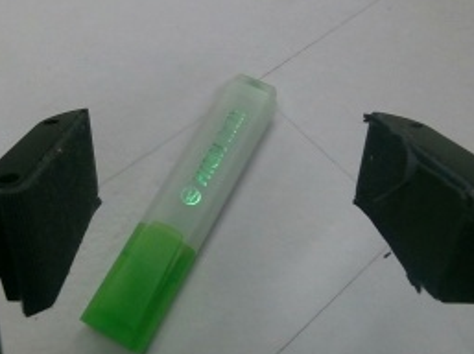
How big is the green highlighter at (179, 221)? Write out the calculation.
True size ≈ 11.8 cm
Edge pixels: (111, 338), (261, 82)
Size in pixels = sqrt((261 - 111)^2 + (338 - 82)^2) = 297 px
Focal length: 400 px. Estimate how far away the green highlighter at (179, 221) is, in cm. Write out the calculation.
Depth = focal length * true size / size in pixels = 400 * 11.8 / 297 = 15.9 cm
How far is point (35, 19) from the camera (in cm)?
21.1
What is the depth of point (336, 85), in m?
0.19
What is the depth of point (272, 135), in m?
0.18
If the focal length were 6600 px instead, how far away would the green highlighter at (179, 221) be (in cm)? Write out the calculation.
Depth = focal length * true size / size in pixels = 6600 * 11.8 / 297 = 262.2 cm
